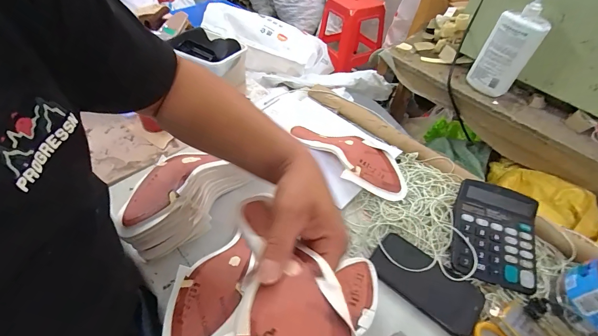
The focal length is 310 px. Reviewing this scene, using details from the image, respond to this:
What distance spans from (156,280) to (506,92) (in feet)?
3.193

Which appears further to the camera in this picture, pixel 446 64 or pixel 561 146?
pixel 446 64

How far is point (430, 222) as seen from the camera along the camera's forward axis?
19.26 inches

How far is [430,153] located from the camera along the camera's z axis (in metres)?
0.585

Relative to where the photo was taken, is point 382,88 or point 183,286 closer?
point 183,286

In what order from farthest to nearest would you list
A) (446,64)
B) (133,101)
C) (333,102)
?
1. (446,64)
2. (333,102)
3. (133,101)

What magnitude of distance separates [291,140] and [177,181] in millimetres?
210

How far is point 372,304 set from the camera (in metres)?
0.379

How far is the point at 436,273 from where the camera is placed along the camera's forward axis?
21.10 inches

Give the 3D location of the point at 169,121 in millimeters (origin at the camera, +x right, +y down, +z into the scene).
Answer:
(-168, -60, 388)

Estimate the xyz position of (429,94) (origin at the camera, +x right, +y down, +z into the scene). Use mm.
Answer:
(412, -232, 968)

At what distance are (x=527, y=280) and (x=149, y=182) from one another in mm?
563

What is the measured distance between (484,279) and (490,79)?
63.7cm

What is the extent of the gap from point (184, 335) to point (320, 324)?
240 millimetres

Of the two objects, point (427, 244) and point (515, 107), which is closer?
point (427, 244)

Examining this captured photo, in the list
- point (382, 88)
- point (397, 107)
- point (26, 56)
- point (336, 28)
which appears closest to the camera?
point (26, 56)

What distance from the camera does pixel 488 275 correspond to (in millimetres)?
437

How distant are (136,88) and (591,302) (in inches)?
23.17

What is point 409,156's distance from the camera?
0.594 meters

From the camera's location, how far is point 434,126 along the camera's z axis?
134.1 centimetres

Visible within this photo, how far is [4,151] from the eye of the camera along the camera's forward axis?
0.641 ft

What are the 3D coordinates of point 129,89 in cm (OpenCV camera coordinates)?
(-20.0, -9.3, 35.4)

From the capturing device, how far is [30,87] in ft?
0.695
